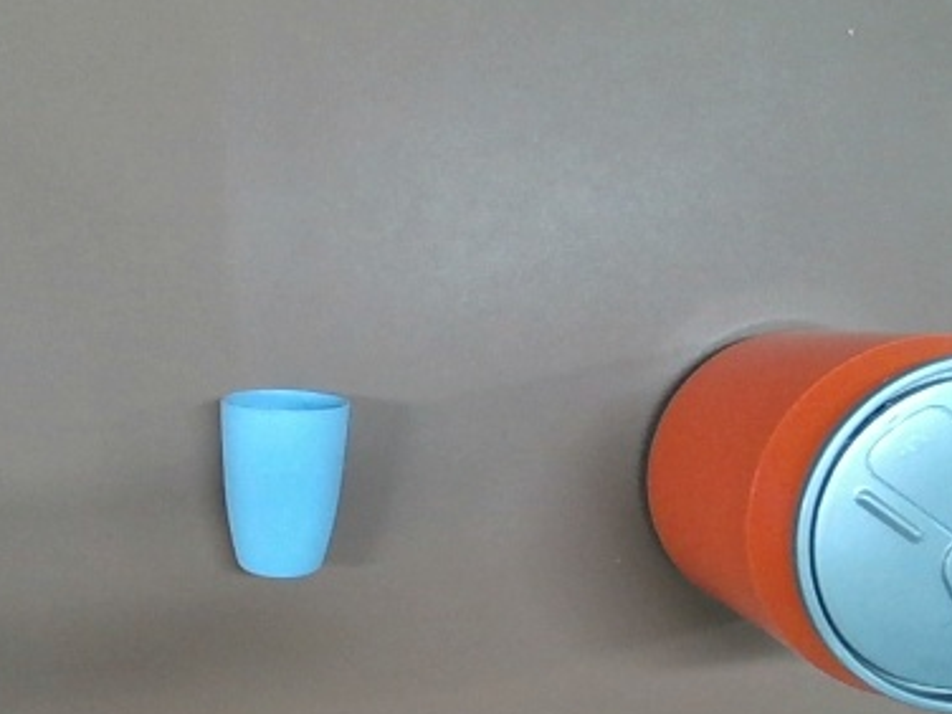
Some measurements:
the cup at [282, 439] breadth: 7.0 centimetres
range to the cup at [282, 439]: 56.9 centimetres
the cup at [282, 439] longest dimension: 11.9 centimetres
